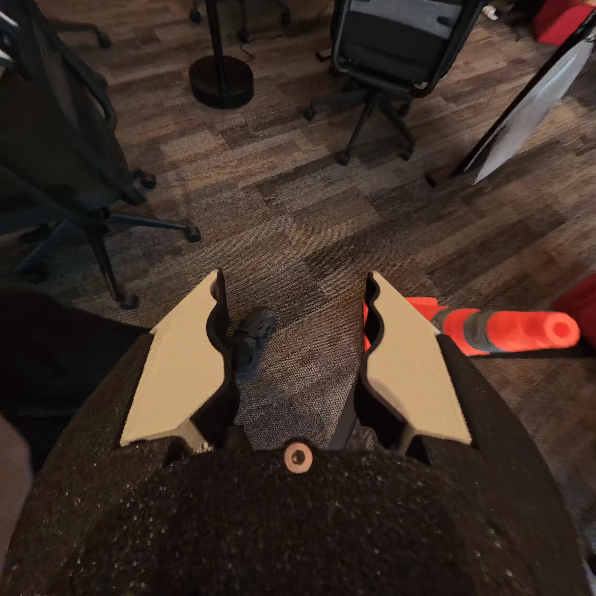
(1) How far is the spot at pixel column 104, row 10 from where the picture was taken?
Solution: Roughly 168 cm from the viewpoint.
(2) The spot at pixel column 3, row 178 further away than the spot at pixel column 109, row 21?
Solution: no
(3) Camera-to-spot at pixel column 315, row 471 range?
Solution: 5 cm, roughly.
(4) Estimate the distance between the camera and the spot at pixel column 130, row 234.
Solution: Approximately 114 cm.
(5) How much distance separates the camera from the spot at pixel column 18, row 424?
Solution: 17 cm or so.
